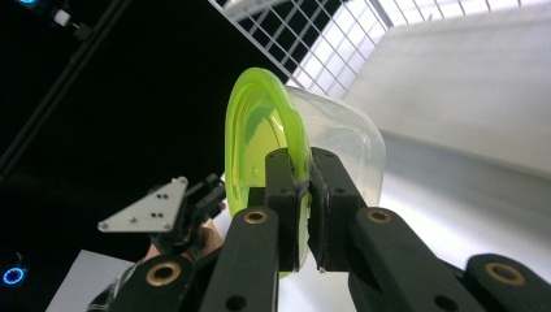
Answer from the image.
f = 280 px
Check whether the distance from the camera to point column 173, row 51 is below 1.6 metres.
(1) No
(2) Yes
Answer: (2) Yes
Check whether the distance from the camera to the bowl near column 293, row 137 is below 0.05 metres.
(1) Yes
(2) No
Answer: (2) No
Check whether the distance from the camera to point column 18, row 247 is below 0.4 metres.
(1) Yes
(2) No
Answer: (2) No
